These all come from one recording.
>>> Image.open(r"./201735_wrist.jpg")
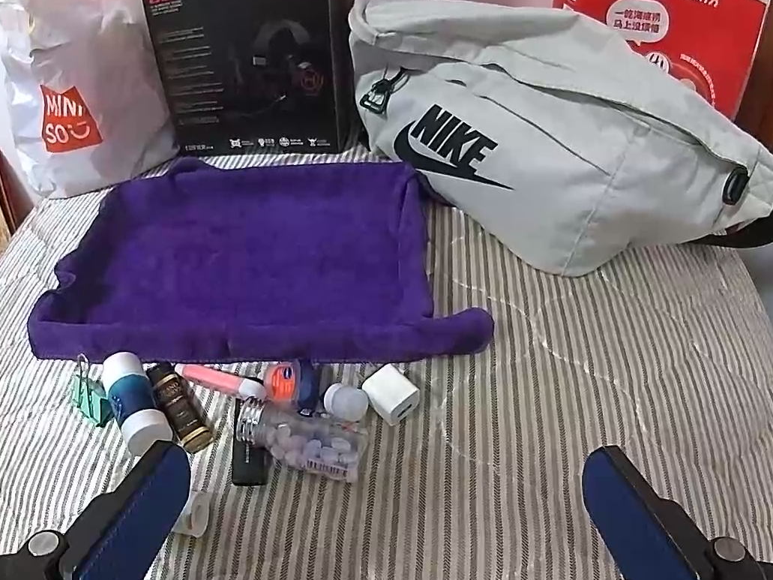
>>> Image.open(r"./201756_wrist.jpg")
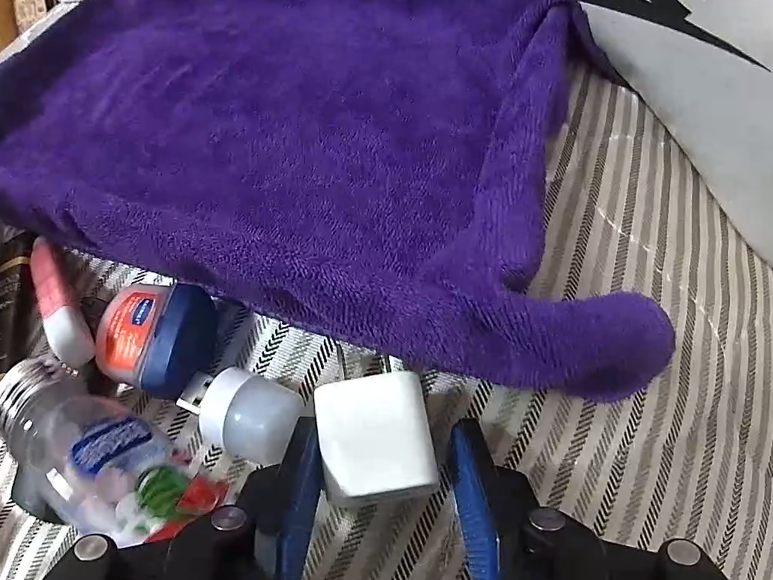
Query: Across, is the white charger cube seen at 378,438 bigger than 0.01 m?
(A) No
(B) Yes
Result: (B)
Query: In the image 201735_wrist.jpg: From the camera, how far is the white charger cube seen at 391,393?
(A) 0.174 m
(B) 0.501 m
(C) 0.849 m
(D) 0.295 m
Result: (D)
